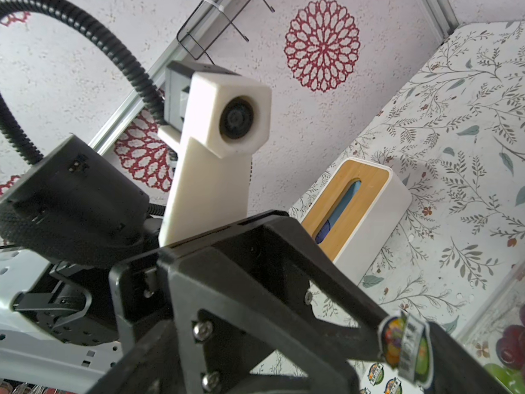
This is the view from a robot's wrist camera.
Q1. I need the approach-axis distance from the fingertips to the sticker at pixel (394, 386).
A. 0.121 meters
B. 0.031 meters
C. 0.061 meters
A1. A

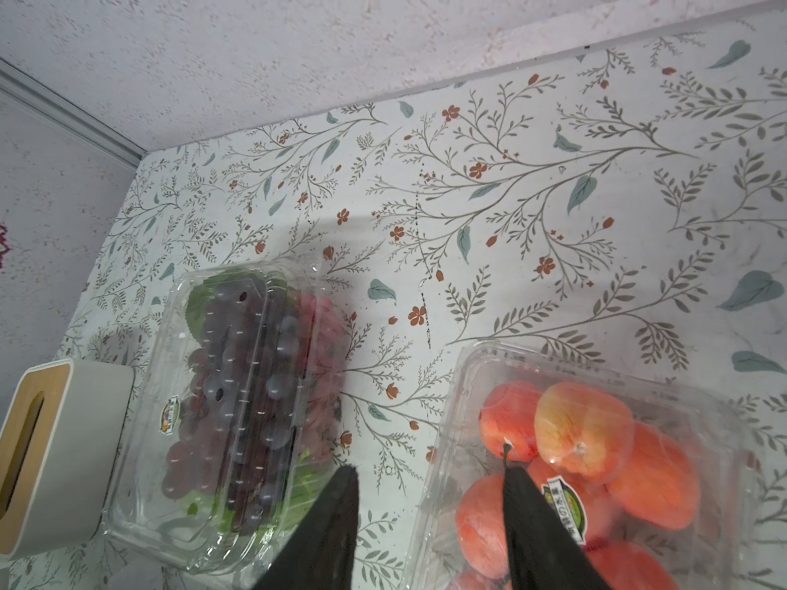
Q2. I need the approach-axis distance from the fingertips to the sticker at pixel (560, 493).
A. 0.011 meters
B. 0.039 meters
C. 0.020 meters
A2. B

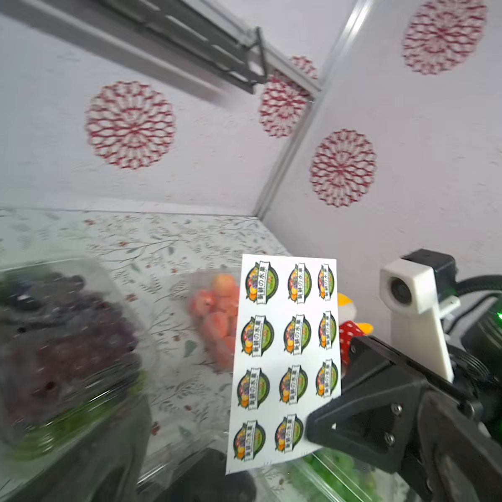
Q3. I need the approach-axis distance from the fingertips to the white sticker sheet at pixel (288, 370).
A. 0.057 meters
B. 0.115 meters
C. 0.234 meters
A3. A

